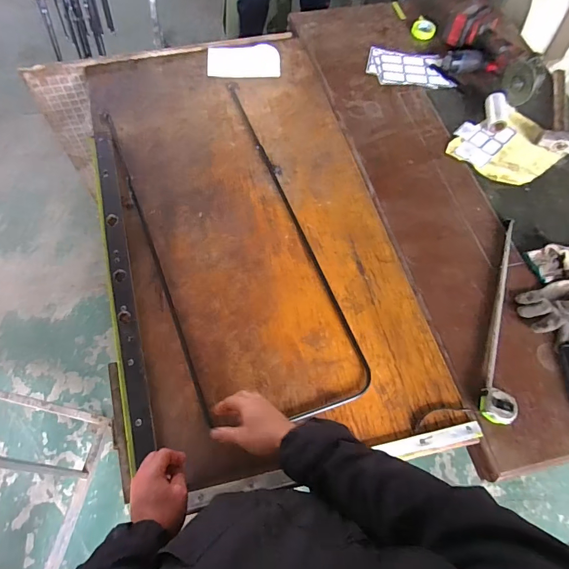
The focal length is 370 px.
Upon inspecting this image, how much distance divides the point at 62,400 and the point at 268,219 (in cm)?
108.3

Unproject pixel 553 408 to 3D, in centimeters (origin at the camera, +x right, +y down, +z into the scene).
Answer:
(50.5, 24.3, 77.0)

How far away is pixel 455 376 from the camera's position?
30.67 inches

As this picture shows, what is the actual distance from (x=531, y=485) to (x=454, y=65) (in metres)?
1.449

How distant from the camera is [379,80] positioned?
3.904ft

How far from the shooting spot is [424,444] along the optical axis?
703mm

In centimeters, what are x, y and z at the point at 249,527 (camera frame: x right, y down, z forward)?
(-3.6, 24.3, 34.9)

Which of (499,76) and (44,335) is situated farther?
(44,335)

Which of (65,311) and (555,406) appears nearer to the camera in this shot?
(555,406)

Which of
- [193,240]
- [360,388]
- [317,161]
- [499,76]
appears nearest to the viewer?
[360,388]

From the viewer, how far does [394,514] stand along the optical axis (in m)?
0.375

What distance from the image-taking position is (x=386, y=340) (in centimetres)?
80.2

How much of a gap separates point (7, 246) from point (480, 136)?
183.1cm

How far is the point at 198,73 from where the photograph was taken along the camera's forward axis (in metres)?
1.098

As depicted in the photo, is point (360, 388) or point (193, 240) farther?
point (193, 240)

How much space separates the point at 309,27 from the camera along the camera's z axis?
126.3 centimetres

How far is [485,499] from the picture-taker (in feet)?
1.203

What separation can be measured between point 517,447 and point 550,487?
983mm

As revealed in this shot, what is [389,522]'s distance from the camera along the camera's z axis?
372 mm

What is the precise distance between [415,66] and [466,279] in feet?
2.348

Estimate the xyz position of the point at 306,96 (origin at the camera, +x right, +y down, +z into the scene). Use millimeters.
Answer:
(47, -511, 1112)

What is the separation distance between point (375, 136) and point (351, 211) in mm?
246

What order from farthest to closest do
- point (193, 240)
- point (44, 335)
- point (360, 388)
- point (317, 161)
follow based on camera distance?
1. point (44, 335)
2. point (317, 161)
3. point (193, 240)
4. point (360, 388)
